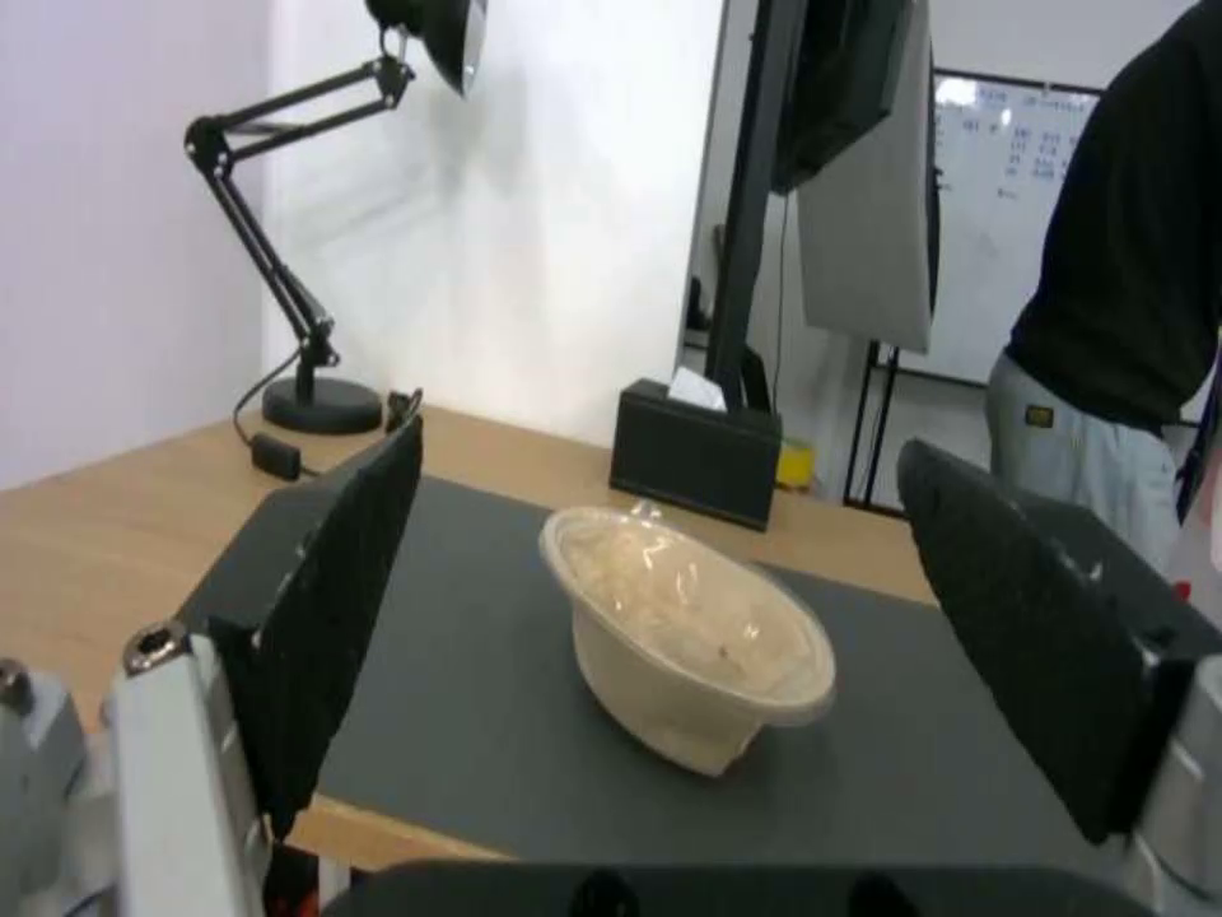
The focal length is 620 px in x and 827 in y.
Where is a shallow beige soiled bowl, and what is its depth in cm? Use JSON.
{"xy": [688, 636], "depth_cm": 43.9}
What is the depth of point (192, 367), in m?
0.892
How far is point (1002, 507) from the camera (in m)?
0.100
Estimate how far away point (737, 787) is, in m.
0.372
